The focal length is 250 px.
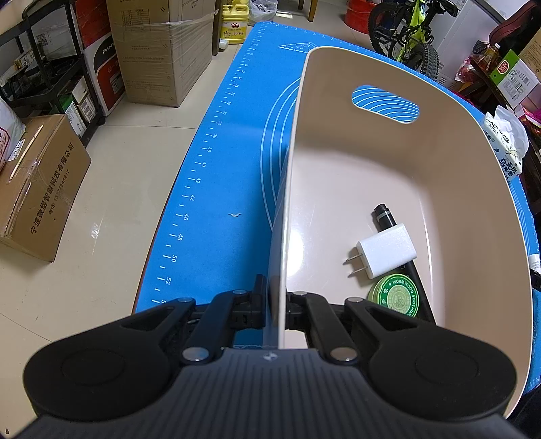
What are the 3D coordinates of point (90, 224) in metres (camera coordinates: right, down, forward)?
(-0.565, 0.014, 0.639)

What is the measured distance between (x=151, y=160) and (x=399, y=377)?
34.63 inches

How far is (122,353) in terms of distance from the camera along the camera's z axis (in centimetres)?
5.1

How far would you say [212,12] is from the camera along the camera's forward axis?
30.23 inches

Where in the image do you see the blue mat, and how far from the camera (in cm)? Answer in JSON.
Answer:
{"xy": [220, 186], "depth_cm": 23.8}

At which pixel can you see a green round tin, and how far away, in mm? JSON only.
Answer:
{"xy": [395, 298], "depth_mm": 191}

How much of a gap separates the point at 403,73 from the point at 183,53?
83.6 centimetres

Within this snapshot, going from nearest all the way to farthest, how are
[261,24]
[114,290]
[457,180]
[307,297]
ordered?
[307,297], [457,180], [261,24], [114,290]

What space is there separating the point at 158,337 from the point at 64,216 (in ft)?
2.738

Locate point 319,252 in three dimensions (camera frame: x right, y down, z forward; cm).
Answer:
(4.2, 2.9, 22.1)

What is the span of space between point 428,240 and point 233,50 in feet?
4.421

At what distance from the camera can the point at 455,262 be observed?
211 mm

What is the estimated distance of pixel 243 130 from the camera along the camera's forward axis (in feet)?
0.892

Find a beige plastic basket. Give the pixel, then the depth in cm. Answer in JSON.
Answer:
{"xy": [338, 152], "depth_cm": 27.1}

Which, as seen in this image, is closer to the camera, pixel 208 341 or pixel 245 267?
pixel 208 341

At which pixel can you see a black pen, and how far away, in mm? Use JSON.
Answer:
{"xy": [385, 216], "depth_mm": 229}

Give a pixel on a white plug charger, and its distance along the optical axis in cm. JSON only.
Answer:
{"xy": [388, 254], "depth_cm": 20.6}

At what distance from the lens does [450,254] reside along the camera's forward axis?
0.221 metres

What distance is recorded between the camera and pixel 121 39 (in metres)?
0.578

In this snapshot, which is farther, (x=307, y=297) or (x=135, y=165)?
(x=135, y=165)

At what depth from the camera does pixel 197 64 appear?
2.943 feet

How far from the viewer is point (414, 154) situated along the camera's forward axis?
0.875 ft
